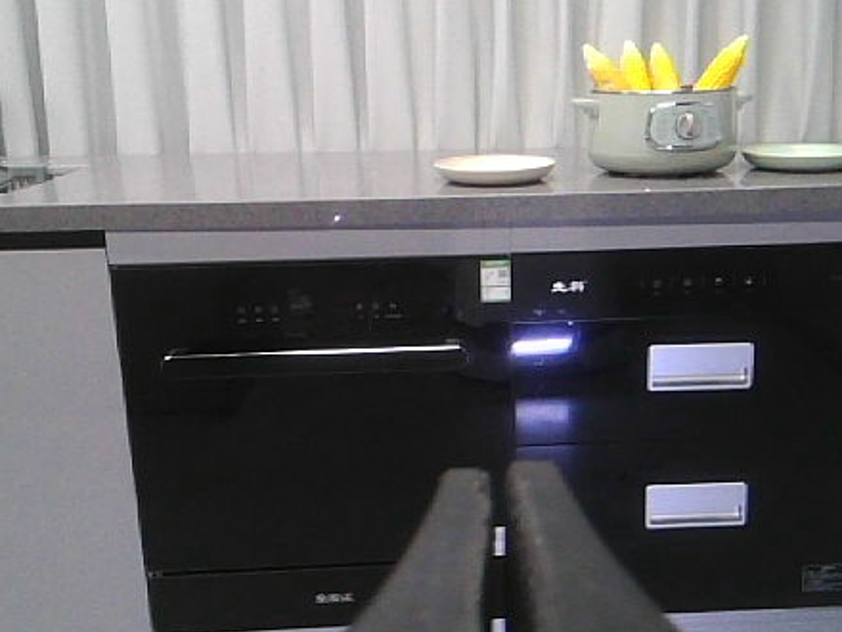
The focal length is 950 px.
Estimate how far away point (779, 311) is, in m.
1.453
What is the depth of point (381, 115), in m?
1.965
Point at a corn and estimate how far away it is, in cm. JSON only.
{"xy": [722, 71], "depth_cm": 152.9}
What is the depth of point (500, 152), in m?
1.953
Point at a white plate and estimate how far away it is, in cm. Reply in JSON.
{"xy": [498, 167], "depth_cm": 157.3}
